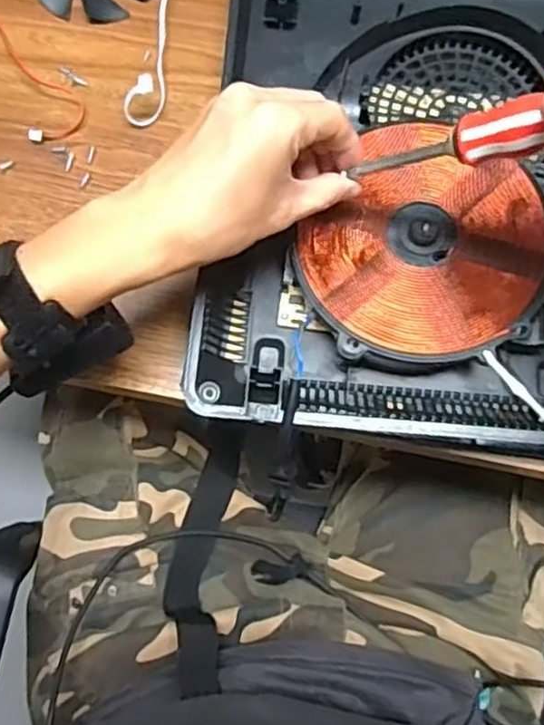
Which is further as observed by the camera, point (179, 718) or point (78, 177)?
point (78, 177)

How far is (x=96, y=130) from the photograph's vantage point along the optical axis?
521 mm

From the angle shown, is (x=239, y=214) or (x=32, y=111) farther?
(x=32, y=111)

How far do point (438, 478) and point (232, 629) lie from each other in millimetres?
220

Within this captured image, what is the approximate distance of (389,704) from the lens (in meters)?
0.547

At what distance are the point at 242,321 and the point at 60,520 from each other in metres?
0.267

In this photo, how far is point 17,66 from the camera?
1.753ft

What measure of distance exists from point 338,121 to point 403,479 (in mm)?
379

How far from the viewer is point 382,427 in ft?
1.369

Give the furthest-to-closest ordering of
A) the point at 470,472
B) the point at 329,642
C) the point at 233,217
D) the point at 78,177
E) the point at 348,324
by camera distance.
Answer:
1. the point at 470,472
2. the point at 329,642
3. the point at 78,177
4. the point at 348,324
5. the point at 233,217

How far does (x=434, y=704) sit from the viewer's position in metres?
0.554

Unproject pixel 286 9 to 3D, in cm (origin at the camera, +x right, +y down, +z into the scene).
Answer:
(1.0, -24.8, 50.2)

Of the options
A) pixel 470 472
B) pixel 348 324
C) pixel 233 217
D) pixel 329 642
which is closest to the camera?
pixel 233 217

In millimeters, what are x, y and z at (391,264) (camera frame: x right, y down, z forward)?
(73, -60, 444)

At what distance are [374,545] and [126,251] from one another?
394 mm

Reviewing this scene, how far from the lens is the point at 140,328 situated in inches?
19.13

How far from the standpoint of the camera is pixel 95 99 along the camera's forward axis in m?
0.528

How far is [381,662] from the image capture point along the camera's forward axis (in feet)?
1.848

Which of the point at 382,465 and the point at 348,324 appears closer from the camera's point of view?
the point at 348,324

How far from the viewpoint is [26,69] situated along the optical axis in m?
0.533

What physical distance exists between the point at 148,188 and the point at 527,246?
0.232 metres

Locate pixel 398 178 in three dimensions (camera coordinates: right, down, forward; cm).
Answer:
(8.0, -11.6, 45.8)

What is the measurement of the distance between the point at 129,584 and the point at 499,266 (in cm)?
39.2
